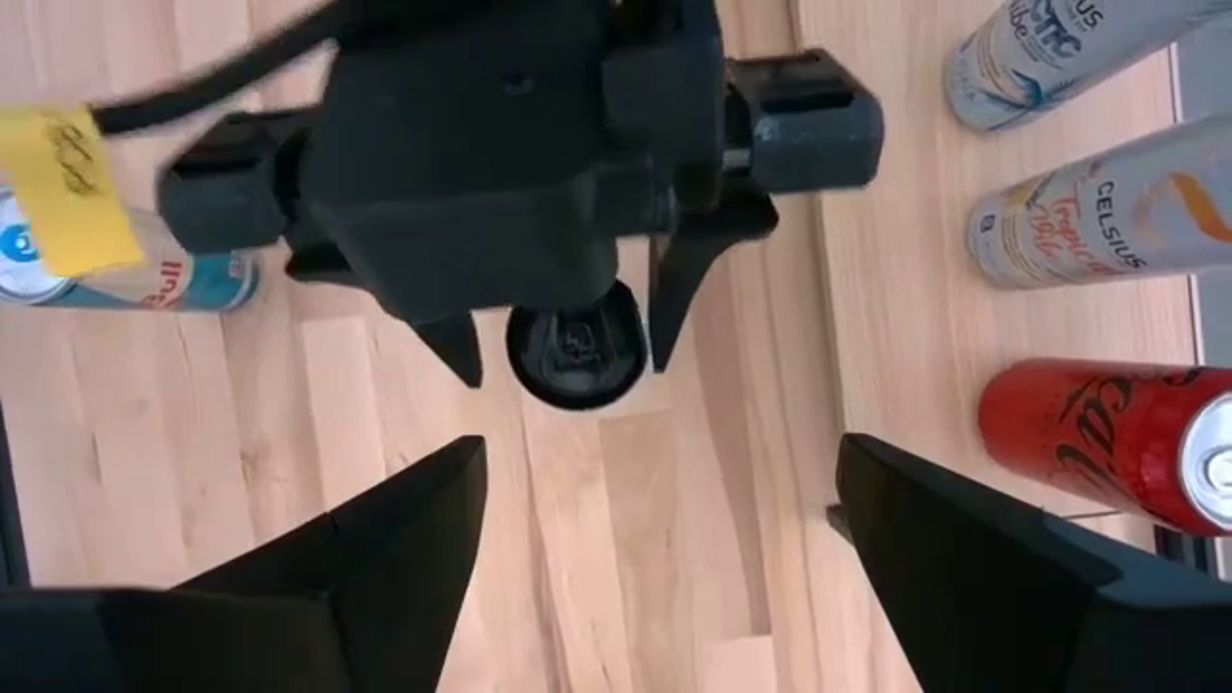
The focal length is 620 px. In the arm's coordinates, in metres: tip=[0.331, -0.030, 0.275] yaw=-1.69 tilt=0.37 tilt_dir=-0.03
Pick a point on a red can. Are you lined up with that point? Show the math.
Red can: at (1109, 430)
Spot straight below the gripper: (644, 384)
Error right in the picture ≈ 0.187 m
Error up in the picture ≈ -0.013 m
Picture right, in the arm's axes = (cos(yaw), sin(yaw)) = (cos(-1.69), sin(-1.69)) = (-0.119, -0.993)
Picture up, in the arm's axes = (-sin(yaw), cos(yaw)) = (0.993, -0.119)
Move = error right × picture right + error up × picture up = 0.187 × (-0.119, -0.993) + (-0.013) × (0.993, -0.119) = (-0.035, -0.184) m
Goal = tip + move = (0.331, -0.030) + (-0.035, -0.184) = (0.296, -0.214) m
Length of the move = √((-0.035)² + (-0.184)²) = 0.187 m
Lined up (within 0.02 m)? 0.187 ≥ 0.02, so no
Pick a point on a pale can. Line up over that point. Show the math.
Pale can: at (1123, 218)
Spot straight below the gripper: (644, 384)
Error right in the picture ≈ 0.181 m
Error up in the picture ≈ 0.071 m
Picture right, in the arm's axes = (cos(yaw), sin(yaw)) = (cos(-1.69), sin(-1.69)) = (-0.119, -0.993)
Picture up, in the arm's axes = (-sin(yaw), cos(yaw)) = (0.993, -0.119)
Move = error right × picture right + error up × picture up = 0.181 × (-0.119, -0.993) + 0.071 × (0.993, -0.119) = (0.049, -0.188) m
Goal = tip + move = (0.331, -0.030) + (0.049, -0.188) = (0.380, -0.218) m
Length of the move = √(0.049² + (-0.188)²) = 0.194 m
Lined up already (within 0.02 m)? 0.194 ≥ 0.02, so no
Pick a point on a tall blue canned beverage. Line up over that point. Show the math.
Tall blue canned beverage: at (178, 282)
Spot straight below the gripper: (644, 384)
Error right in the picture ≈ -0.237 m
Error up in the picture ≈ 0.055 m
Picture right, in the arm's axes = (cos(yaw), sin(yaw)) = (cos(-1.69), sin(-1.69)) = (-0.119, -0.993)
Picture up, in the arm's axes = (-sin(yaw), cos(yaw)) = (0.993, -0.119)
Move = error right × picture right + error up × picture up = -0.237 × (-0.119, -0.993) + 0.055 × (0.993, -0.119) = (0.083, 0.229) m
Goal = tip + move = (0.331, -0.030) + (0.083, 0.229) = (0.414, 0.199) m
Length of the move = √(0.083² + 0.229²) = 0.244 m
Lined up already (within 0.02 m)? 0.244 ≥ 0.02, so no
